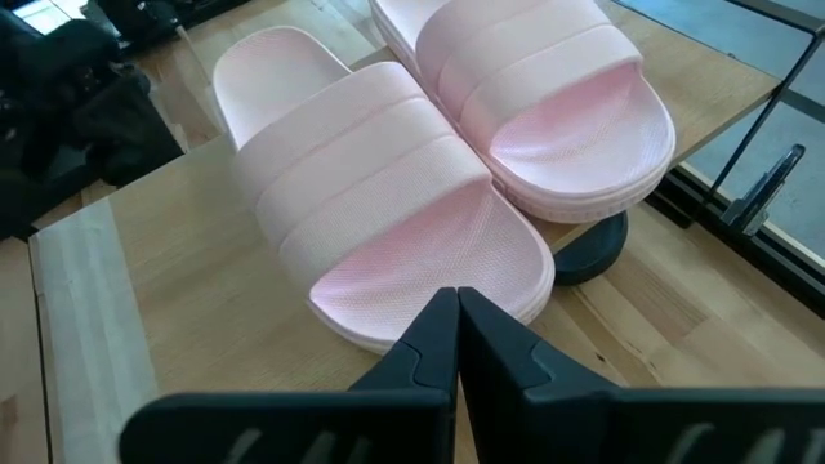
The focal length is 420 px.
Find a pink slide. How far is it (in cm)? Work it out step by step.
Location: (391, 224)
Endpoints: (281, 262), (452, 128)
Apparent size = √((452 - 281)² + (262 - 128)²) = 217 px
Actual size ≈ 9.3 cm
Distance from the camera = focal length × actual size / apparent size = 420 × 9.3 / 217 = 18.0 cm
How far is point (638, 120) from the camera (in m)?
0.20
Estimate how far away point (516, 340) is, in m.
0.07
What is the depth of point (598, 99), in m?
0.20
